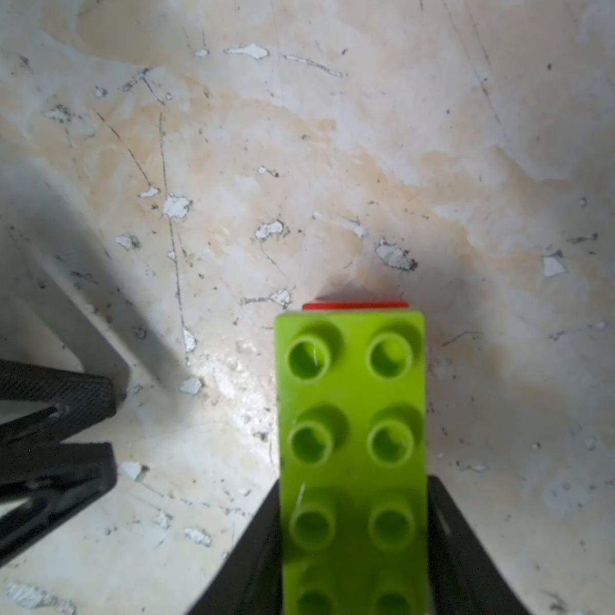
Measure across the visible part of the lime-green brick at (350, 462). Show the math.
Actual span: about 3.1 cm
Opposite edges: (281, 464), (425, 461)
Apparent span = sqrt((425 - 281)^2 + (464 - 461)^2) = 144 px
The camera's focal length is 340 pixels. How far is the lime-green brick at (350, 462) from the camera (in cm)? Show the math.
Depth = focal length * actual span / apparent span = 340 * 3.1 / 144 = 7.3 cm
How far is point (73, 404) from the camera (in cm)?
10.8
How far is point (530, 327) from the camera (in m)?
0.116
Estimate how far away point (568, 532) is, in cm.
11.9
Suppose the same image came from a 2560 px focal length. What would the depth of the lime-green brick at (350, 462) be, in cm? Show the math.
Depth = focal length * actual span / apparent span = 2560 * 3.1 / 144 = 55.1 cm
